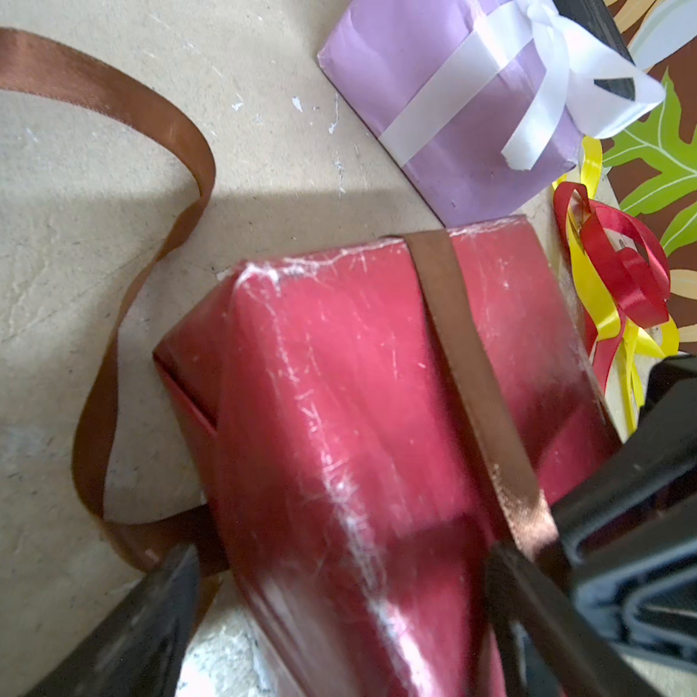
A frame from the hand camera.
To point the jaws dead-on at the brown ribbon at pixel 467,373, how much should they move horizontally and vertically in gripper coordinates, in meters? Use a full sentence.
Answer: The sideways and vertical offset from the gripper's axis to the brown ribbon at pixel 467,373 is 0.031 m to the right and 0.036 m up.
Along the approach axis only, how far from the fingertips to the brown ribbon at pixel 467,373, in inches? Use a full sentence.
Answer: Projected onto the approach axis, the distance from the fingertips to the brown ribbon at pixel 467,373 comes to 1.0 in.
